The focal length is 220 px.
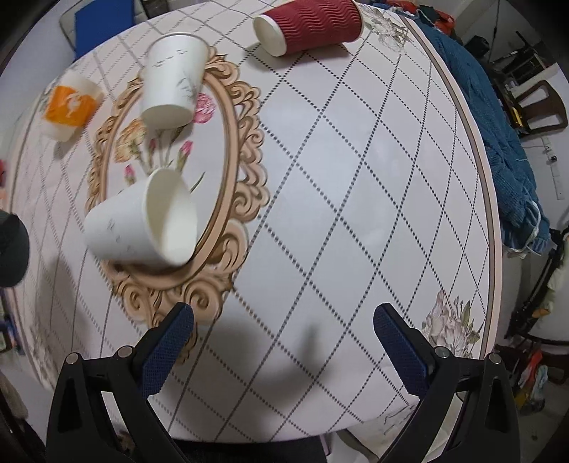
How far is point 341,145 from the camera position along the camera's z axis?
0.643ft

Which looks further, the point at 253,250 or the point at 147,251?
the point at 253,250

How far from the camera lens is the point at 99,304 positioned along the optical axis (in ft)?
0.577

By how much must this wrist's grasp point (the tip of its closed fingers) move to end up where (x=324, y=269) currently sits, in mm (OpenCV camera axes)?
(37, -12, 63)

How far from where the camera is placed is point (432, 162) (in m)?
0.204

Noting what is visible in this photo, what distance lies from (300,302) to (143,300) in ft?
0.506

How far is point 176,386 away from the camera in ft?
0.587

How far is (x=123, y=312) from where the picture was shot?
17.8cm

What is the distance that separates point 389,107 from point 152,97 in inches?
9.89

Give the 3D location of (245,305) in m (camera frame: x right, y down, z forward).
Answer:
(-0.033, 0.056, 0.187)

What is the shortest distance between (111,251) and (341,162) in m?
0.214

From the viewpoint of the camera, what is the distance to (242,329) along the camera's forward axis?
186mm

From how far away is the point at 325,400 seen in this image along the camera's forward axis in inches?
7.41

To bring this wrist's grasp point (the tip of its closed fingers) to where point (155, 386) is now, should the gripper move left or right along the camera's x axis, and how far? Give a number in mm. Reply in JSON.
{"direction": "left", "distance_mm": 51}

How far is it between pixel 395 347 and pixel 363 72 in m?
0.291

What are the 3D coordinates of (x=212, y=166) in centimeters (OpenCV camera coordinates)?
(-6.5, -7.0, 18.8)

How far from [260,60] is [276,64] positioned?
0.022m

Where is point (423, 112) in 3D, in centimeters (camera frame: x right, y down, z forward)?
(18.4, -16.9, 20.6)

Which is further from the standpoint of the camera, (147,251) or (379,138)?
(379,138)

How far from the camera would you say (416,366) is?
6.2cm

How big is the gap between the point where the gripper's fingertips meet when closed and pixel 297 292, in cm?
6.3

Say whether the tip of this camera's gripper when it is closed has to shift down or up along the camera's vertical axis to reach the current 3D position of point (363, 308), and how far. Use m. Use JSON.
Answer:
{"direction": "down", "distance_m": 0.027}

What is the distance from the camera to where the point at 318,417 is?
0.187m

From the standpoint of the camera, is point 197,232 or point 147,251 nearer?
point 147,251

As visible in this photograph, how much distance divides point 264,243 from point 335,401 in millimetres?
189
